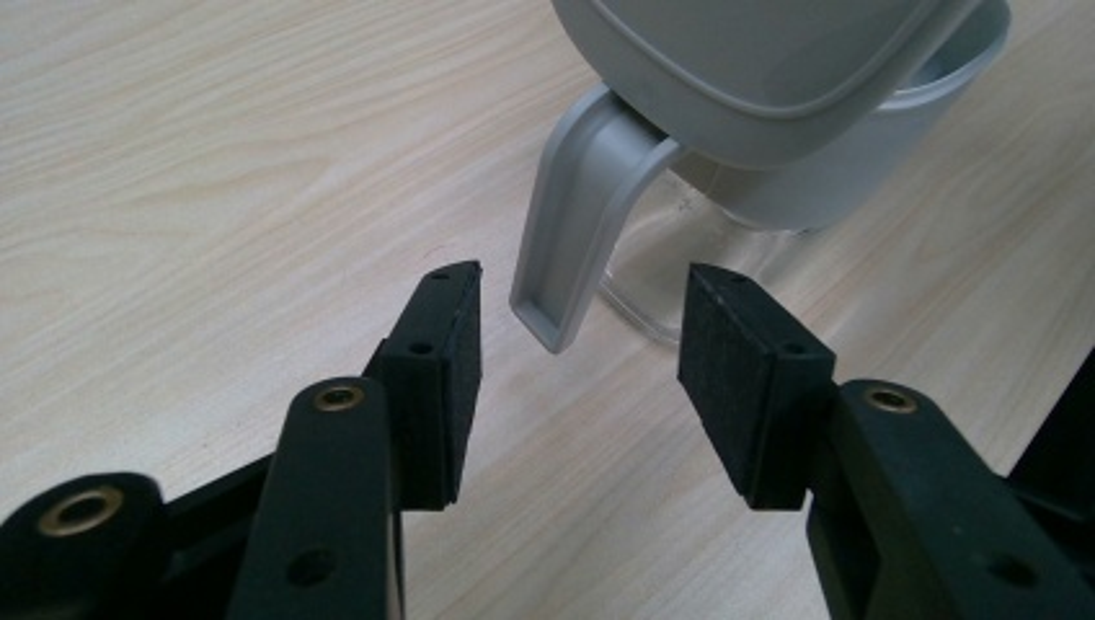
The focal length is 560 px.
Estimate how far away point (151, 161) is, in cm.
20.4
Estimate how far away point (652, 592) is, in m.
0.151
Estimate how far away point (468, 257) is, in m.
0.200
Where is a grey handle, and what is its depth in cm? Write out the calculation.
Pixel: (610, 151)
Opposite edges: (532, 192), (616, 242)
Size in pixels = √((616 − 532)² + (242 − 192)²) = 98 px
Actual size ≈ 2.2 cm
Depth = focal length × actual size / size in pixels = 560 × 2.2 / 98 = 12.6 cm
